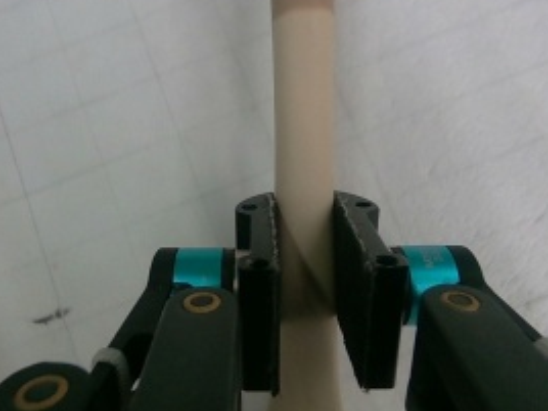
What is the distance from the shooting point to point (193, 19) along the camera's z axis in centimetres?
13.4

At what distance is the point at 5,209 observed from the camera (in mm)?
126

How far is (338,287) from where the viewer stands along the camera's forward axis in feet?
0.31

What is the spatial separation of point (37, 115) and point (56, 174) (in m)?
0.02

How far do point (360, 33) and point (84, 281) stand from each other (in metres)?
0.11

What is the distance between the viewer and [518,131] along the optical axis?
128 millimetres

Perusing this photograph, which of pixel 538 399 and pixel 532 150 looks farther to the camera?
pixel 532 150

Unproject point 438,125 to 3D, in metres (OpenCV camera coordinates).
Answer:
(0.047, -0.023, 0.128)

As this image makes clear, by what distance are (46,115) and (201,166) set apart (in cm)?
5.0

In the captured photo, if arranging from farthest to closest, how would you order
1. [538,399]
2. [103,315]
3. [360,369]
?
[103,315] → [360,369] → [538,399]

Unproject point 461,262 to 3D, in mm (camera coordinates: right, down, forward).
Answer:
(32, 10, 78)

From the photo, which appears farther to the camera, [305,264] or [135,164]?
[135,164]

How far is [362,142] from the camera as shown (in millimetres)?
128

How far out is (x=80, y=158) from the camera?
12.8 cm

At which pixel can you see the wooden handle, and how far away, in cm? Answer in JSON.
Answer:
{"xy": [301, 123], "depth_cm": 9.8}

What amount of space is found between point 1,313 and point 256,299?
0.292ft

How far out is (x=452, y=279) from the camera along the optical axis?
0.250ft

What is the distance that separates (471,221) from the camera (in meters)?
0.12
